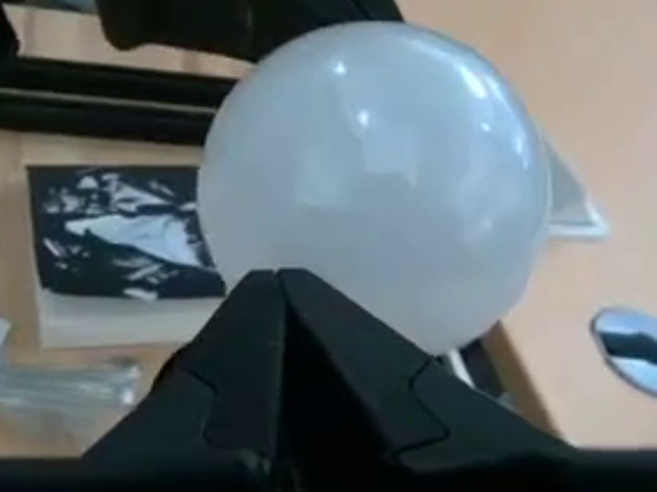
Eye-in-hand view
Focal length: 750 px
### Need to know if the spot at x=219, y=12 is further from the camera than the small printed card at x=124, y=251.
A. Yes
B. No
B.

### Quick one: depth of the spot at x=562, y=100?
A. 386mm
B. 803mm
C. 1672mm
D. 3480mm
B.

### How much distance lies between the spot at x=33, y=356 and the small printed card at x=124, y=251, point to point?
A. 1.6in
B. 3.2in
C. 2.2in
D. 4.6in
B.

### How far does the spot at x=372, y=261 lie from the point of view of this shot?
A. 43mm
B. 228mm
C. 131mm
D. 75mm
C.

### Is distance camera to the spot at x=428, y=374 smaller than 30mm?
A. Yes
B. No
B.

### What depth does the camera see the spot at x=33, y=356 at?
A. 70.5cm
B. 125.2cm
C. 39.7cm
C.

